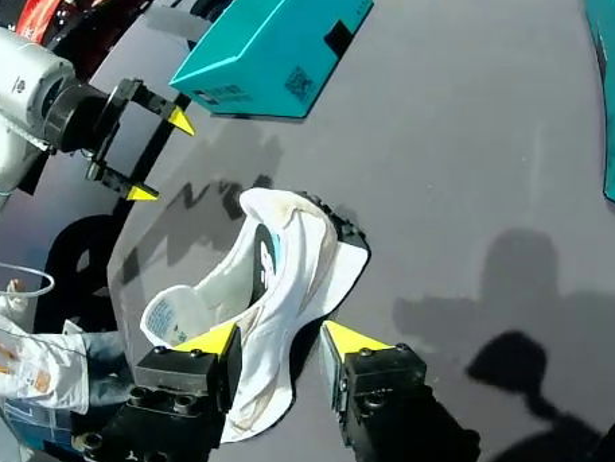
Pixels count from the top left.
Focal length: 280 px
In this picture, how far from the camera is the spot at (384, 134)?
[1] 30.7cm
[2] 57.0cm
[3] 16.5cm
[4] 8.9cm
1
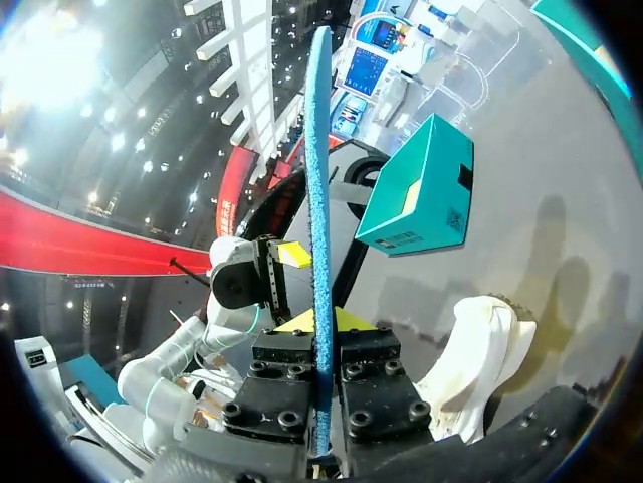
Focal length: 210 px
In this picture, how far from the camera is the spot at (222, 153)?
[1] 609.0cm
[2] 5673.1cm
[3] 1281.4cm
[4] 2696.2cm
1
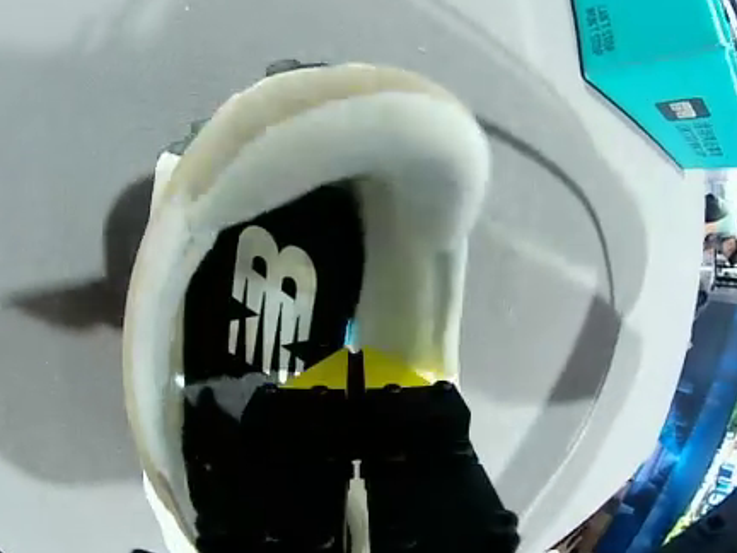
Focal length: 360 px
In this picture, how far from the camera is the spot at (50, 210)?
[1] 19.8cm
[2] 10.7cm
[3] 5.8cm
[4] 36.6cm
2
